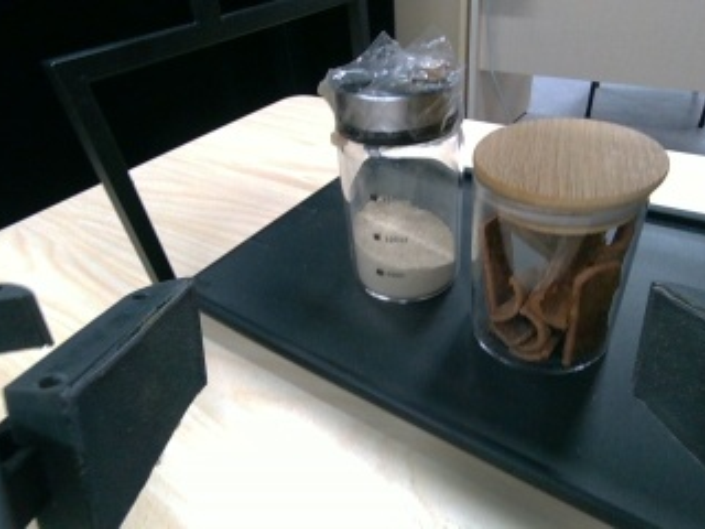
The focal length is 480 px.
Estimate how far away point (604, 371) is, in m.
0.205
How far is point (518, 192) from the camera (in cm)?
16.1
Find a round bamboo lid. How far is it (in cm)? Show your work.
Pixel: (565, 164)
Opposite edges: (474, 166), (668, 166)
Size in pixels = 668 − 474 = 194 px
Real size ≈ 6.5 cm
Depth = focal length × real size / size in pixels = 480 × 6.5 / 194 = 16.1 cm
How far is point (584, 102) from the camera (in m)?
2.095
